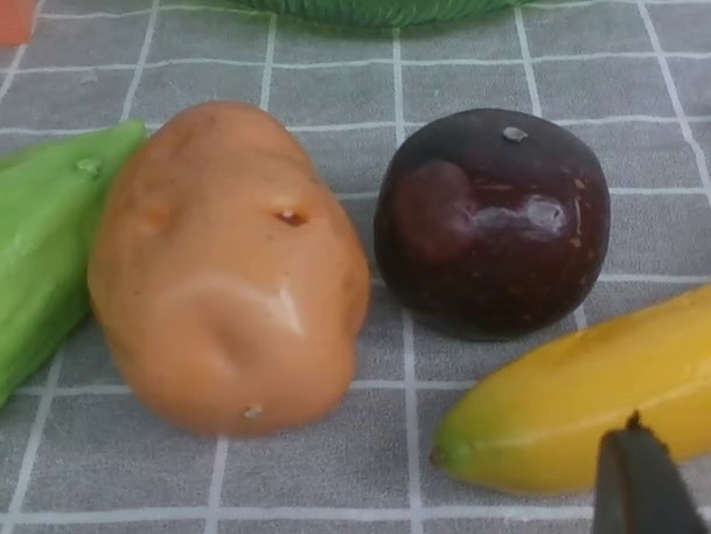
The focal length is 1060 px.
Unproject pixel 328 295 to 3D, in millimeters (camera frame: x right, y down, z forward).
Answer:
(-6, 7, 245)

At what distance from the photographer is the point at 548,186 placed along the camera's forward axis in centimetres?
26.6

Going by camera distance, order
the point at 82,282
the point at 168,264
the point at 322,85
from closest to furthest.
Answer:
the point at 168,264 → the point at 82,282 → the point at 322,85

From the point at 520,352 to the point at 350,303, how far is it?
0.195ft

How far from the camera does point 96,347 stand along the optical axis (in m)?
0.297

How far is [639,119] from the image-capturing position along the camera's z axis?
369 millimetres

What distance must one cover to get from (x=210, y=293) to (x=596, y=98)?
0.198m

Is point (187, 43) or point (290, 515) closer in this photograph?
point (290, 515)

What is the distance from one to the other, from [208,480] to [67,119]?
17.2 centimetres

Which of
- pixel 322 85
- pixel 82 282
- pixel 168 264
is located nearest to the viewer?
pixel 168 264

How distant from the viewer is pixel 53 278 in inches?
10.75

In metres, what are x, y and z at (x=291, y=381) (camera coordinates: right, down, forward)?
(-0.015, 0.026, 0.241)

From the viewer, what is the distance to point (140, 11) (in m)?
0.435

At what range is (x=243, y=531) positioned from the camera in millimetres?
253

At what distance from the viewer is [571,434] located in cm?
23.6

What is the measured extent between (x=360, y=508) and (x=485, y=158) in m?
0.093

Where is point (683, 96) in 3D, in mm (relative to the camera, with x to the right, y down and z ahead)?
(116, -61, 378)

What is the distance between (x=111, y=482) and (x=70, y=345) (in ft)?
0.164

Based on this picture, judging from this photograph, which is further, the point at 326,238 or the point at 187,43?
the point at 187,43

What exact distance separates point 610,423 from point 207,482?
0.324 ft

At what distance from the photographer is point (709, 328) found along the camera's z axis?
24.7cm

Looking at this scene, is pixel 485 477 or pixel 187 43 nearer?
pixel 485 477

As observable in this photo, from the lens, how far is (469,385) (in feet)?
0.930
